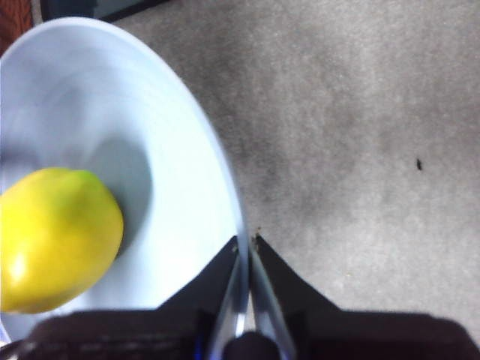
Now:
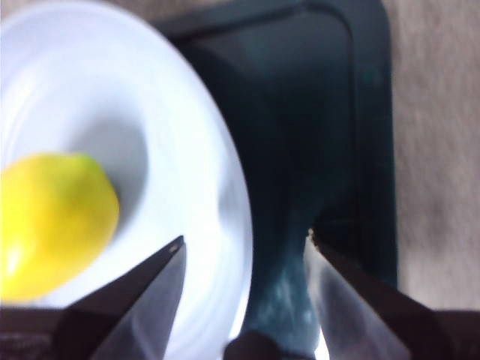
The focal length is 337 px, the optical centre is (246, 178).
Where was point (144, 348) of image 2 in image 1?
on the gripper
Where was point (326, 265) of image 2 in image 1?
on the gripper
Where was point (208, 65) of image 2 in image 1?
out of view
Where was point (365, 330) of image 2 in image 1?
on the gripper
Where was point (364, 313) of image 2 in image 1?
on the gripper
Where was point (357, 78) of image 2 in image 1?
out of view
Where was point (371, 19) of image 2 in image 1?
out of view
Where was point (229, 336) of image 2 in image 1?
out of view
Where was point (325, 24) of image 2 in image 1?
out of view
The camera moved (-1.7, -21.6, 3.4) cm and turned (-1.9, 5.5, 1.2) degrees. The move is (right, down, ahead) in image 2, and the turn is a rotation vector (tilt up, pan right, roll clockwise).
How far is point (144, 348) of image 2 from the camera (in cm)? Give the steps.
Match in image 1: it moves with the camera, so can't triangulate
Estimated depth ~ 9.1 cm
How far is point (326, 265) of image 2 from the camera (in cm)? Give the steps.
Match in image 1: it moves with the camera, so can't triangulate
Estimated depth ~ 10.7 cm
